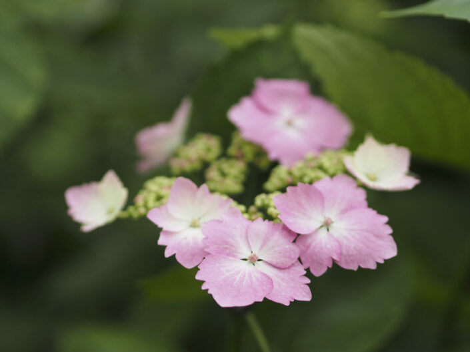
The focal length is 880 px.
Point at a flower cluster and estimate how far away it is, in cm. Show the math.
Position in the image: (276, 217)
Edges: (68, 204), (417, 183)
Size in pixels = √((417 - 68)² + (204 - 183)²) = 350 px
Actual size ≈ 10.1 cm
Distance from the camera = focal length × actual size / size in pixels = 880 × 10.1 / 350 = 25.4 cm
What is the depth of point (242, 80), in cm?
31.8
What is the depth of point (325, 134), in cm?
30.4
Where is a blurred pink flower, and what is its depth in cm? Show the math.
Position in the image: (335, 225)
Edges: (279, 195), (390, 257)
Size in pixels = √((390 - 279)² + (257 - 195)²) = 127 px
Actual size ≈ 3.5 cm
Distance from the camera = focal length × actual size / size in pixels = 880 × 3.5 / 127 = 24.3 cm
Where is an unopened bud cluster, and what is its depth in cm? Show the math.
Position in the image: (307, 170)
Edges: (264, 184), (347, 154)
Size in pixels = √((347 - 264)² + (184 - 154)²) = 88 px
Actual size ≈ 2.7 cm
Distance from the camera = focal length × actual size / size in pixels = 880 × 2.7 / 88 = 27.0 cm
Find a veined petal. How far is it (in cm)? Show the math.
Position in the image: (233, 281)
Edges: (199, 269), (271, 291)
Size in pixels = √((271 - 199)² + (291 - 269)²) = 75 px
Actual size ≈ 1.9 cm
Distance from the camera = focal length × actual size / size in pixels = 880 × 1.9 / 75 = 22.3 cm
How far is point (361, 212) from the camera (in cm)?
24.7
